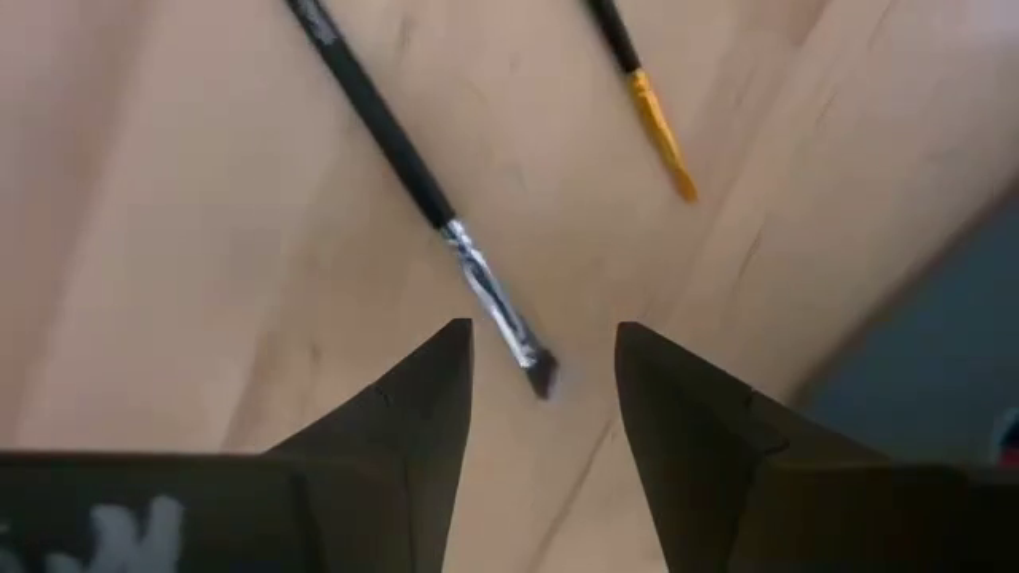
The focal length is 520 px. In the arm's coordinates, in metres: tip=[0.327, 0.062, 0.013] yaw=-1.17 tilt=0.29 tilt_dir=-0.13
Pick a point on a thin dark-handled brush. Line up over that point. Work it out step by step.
Thin dark-handled brush: pixel (532, 355)
Spot straight below the gripper: (533, 353)
Offset right in the picture ≈ 0.000 m
Offset up in the picture ≈ 0.000 m
Picture right, in the arm's axes = (cos(yaw), sin(yaw)) = (cos(-1.17), sin(-1.17)) = (0.390, -0.921)
Picture up, in the arm's axes = (-sin(yaw), cos(yaw)) = (0.921, 0.390)
Move = offset right · picture right + offset up · picture up = 0.000 · (0.390, -0.921) + 0.000 · (0.921, 0.390) = (0.000, 0.000) m
Goal = tip + move = (0.327, 0.062) + (0.000, 0.000) = (0.327, 0.062) m
Length of the move = √(0.000² + 0.000²) = 0.000 m
Lined up already (within 0.02 m)? 0.000 < 0.02, so yes
